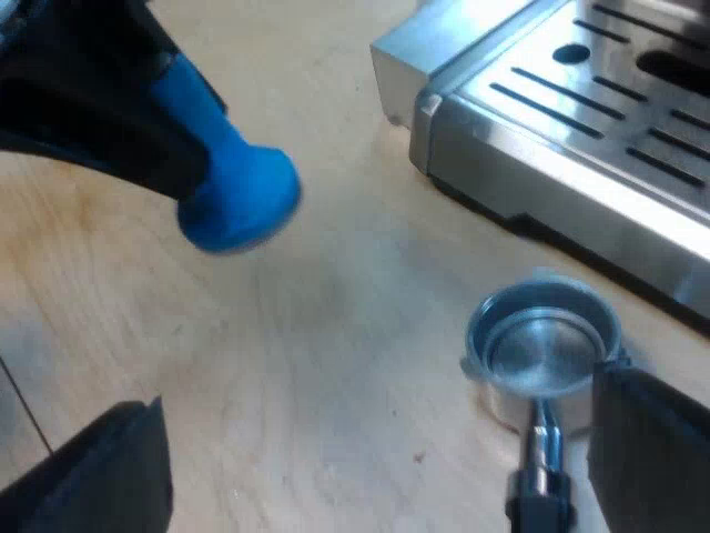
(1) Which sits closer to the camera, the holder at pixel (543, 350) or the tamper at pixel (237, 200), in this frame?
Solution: tamper
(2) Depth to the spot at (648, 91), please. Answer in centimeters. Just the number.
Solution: 31.5
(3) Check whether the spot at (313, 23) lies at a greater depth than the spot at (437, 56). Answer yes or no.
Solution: Yes
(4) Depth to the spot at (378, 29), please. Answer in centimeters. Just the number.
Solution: 49.2
